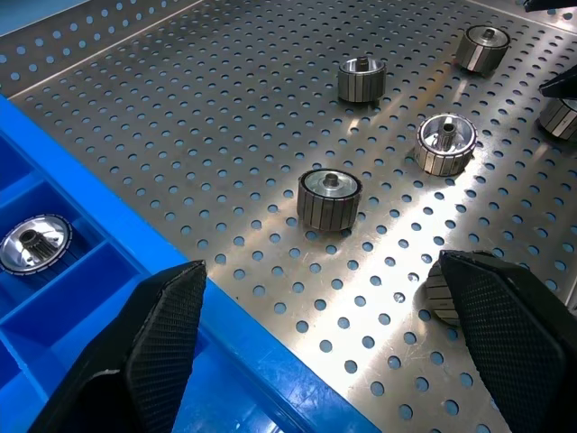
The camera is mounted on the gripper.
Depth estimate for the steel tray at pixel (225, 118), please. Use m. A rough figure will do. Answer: The camera is 0.29 m from the steel tray at pixel (225, 118).
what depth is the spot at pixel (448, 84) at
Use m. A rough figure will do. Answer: Somewhere near 0.32 m.
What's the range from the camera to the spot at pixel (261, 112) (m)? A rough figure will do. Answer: Approximately 0.29 m.
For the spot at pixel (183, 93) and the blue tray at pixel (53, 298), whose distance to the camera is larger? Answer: Farther: the spot at pixel (183, 93)
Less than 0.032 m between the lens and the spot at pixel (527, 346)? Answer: no
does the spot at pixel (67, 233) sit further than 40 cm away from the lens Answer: no
